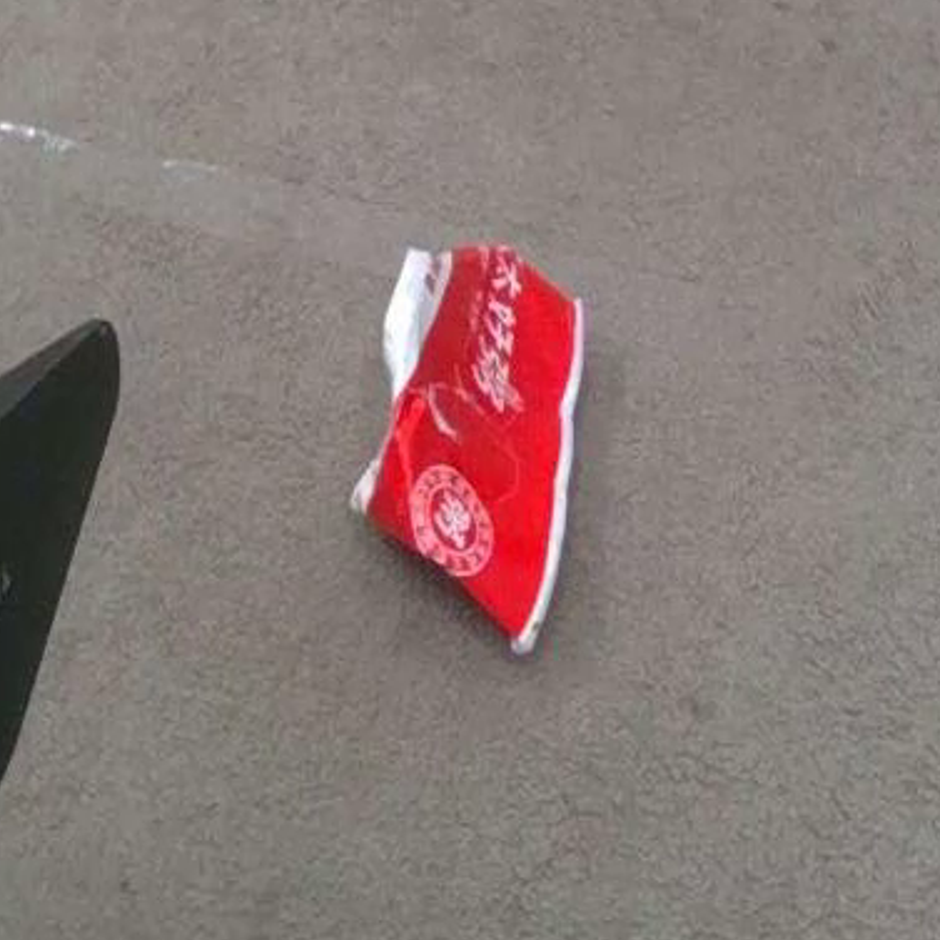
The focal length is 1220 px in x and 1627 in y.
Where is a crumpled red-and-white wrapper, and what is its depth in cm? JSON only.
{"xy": [477, 437], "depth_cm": 53.5}
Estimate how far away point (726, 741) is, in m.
0.502
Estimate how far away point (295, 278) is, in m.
0.645
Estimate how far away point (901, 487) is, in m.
0.601
